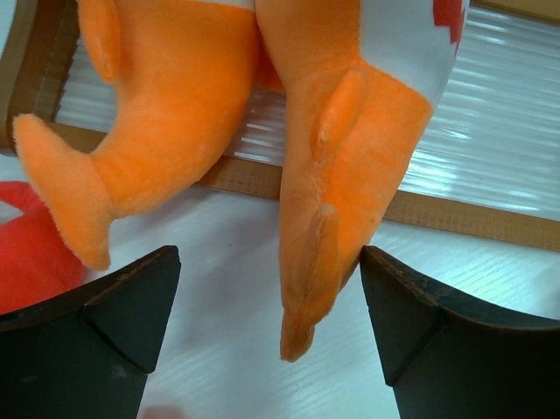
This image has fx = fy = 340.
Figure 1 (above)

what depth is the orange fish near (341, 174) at 5.3 inches.
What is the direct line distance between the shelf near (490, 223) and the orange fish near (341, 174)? 5.4 inches.
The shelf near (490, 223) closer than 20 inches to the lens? Yes.
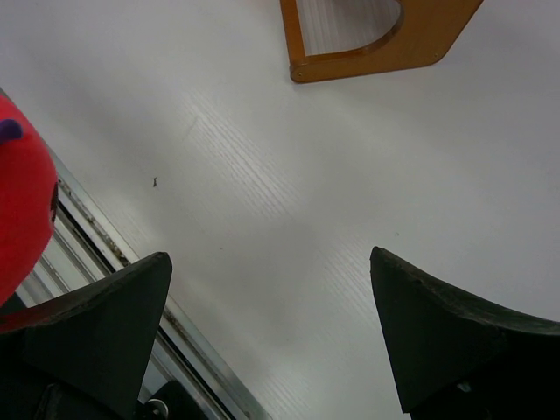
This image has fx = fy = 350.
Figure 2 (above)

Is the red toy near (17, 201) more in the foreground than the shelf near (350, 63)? Yes.
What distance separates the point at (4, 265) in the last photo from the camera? 5.0 inches.
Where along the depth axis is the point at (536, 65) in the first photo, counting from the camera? 10.2 inches.
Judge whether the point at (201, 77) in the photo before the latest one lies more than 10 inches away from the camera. No.
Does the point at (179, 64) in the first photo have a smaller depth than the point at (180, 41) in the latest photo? Yes.
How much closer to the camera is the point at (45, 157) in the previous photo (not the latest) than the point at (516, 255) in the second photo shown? 10.1 inches.
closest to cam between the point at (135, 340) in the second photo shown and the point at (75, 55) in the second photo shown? The point at (135, 340) in the second photo shown.
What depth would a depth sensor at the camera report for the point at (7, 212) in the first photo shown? 7.8 inches.
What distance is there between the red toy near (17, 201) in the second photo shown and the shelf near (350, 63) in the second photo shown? 14.5 inches.
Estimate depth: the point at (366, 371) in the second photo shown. 14.5 inches.
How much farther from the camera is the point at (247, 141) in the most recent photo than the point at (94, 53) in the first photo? 11.4 inches.
